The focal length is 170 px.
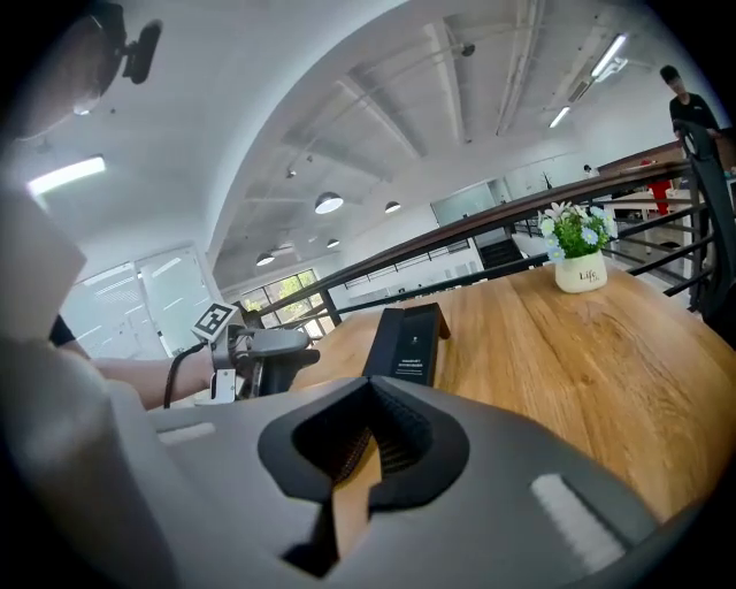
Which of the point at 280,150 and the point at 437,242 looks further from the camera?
the point at 280,150

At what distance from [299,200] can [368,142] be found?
2038 mm

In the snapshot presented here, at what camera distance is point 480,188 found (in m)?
3.95

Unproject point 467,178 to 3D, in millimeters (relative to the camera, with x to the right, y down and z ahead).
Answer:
(2621, -3066, 3866)

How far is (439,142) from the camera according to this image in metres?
3.31

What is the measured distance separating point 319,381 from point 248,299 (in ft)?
17.14

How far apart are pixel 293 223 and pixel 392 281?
11.475 ft

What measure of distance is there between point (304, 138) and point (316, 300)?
4856 mm

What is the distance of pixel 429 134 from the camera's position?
9.813 ft

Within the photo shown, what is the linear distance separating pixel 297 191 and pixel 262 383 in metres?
4.39

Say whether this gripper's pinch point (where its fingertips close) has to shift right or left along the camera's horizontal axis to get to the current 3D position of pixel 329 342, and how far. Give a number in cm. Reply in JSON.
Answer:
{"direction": "left", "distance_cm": 14.5}

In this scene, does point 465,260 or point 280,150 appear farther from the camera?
point 465,260

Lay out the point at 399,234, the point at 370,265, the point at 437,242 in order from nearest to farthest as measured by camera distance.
the point at 437,242, the point at 370,265, the point at 399,234

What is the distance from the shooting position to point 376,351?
12.23 inches

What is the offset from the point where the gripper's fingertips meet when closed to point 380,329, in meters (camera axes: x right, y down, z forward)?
(0.026, 0.022, 0.238)

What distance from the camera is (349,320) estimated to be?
79.6 cm

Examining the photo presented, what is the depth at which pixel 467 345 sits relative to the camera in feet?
1.01

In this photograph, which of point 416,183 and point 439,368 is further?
point 416,183

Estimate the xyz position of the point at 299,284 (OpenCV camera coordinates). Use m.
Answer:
(-2.249, -0.238, 5.295)

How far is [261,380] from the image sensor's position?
216 mm

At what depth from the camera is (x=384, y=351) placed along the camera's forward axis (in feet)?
0.99

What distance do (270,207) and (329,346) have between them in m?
4.26

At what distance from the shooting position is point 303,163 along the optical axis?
109.23 inches

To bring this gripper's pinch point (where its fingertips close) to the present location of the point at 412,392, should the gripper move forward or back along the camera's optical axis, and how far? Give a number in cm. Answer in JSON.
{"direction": "back", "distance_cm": 2.6}

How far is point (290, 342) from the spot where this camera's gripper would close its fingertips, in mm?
172

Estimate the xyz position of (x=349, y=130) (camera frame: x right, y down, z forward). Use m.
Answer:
(-0.388, -2.927, 2.470)

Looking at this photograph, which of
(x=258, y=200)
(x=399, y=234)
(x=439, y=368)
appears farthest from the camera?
(x=399, y=234)
